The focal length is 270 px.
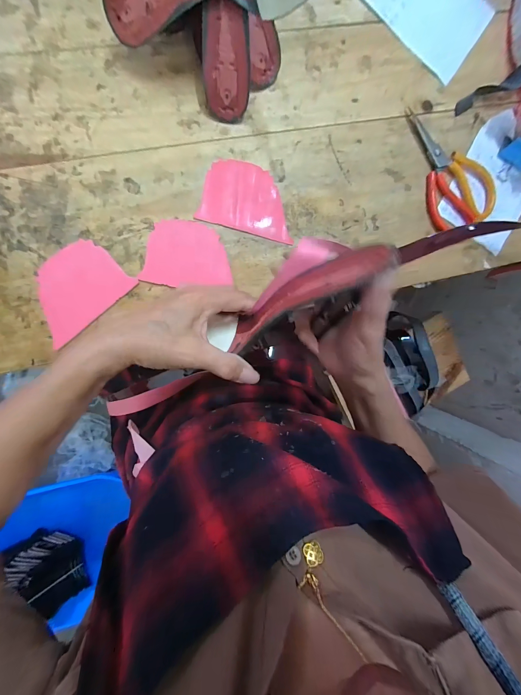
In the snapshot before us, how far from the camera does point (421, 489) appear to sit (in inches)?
8.08

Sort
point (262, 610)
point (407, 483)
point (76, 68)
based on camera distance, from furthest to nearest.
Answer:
point (76, 68) > point (407, 483) > point (262, 610)

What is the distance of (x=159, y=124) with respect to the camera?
34.2cm

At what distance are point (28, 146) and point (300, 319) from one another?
1.285ft

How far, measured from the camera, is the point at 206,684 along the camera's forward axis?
0.432 feet

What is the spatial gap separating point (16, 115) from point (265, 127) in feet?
0.99

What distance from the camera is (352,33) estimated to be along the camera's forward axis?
367 millimetres

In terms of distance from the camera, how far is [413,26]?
1.275 ft

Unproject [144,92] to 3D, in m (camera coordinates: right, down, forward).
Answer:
(-0.147, -0.323, 0.337)

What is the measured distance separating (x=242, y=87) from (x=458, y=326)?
912mm

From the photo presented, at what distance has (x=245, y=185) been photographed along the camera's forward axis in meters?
0.36

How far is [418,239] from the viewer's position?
0.40 metres

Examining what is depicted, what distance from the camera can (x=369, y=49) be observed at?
1.220 ft

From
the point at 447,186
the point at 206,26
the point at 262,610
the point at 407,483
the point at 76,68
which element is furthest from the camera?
the point at 447,186

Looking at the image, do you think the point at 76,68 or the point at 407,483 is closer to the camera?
the point at 407,483

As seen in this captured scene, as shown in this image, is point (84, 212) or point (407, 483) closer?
point (407, 483)

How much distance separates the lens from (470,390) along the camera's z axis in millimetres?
876

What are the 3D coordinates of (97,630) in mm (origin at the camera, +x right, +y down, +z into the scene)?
(-92, 160, 151)

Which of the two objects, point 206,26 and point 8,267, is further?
point 8,267

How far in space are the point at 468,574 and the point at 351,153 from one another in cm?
47.1

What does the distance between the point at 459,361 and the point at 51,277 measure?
83.7 cm

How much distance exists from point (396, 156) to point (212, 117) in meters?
0.27

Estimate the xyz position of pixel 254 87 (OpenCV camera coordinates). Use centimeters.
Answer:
(-0.8, -34.4, 35.3)
